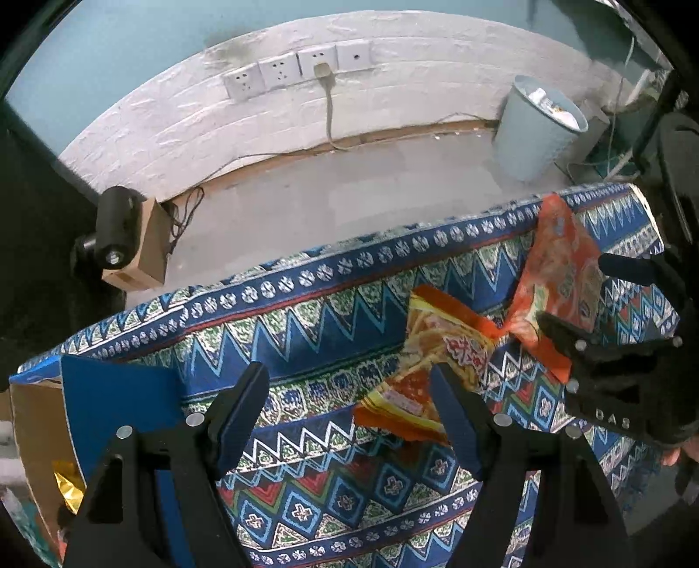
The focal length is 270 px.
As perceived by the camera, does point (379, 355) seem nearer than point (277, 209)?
Yes

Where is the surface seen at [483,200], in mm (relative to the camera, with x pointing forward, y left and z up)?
(632, -370, 256)

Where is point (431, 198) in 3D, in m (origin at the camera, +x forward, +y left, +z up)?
(0.640, -0.216, 0.248)

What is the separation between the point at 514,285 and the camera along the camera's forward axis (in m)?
0.19

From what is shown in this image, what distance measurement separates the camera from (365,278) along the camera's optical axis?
0.18 meters

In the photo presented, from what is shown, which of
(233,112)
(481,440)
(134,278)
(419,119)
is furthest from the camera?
(419,119)

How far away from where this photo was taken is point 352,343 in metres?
0.18

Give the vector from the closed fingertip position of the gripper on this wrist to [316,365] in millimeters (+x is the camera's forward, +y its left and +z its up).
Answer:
(47, 21, -14)

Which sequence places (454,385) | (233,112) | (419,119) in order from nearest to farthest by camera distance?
1. (454,385)
2. (233,112)
3. (419,119)

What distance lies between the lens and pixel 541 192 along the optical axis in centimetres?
63.2

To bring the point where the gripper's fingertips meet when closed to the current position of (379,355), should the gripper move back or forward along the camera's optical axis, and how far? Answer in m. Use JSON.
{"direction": "forward", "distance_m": 0.050}

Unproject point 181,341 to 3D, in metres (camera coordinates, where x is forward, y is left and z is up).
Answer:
(0.177, 0.129, -0.037)

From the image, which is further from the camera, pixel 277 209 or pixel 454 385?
pixel 277 209

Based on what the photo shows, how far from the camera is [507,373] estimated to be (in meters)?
0.18

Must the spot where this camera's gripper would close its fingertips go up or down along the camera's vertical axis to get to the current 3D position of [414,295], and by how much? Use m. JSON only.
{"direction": "up", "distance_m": 0.034}

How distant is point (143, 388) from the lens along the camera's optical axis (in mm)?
136

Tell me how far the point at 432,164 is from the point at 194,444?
78.5 cm

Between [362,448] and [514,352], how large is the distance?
0.14 metres

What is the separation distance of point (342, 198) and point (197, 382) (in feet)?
1.92

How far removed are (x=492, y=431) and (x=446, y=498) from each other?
14.7 centimetres

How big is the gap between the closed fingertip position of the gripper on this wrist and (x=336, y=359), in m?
0.05

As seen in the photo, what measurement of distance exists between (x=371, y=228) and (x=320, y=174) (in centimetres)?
21.9

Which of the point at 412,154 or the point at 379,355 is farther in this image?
the point at 412,154

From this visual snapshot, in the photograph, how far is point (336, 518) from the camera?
0.14 meters

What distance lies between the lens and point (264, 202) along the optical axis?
2.180 feet

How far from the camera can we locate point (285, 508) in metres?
0.14

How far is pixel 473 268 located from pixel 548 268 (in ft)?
0.20
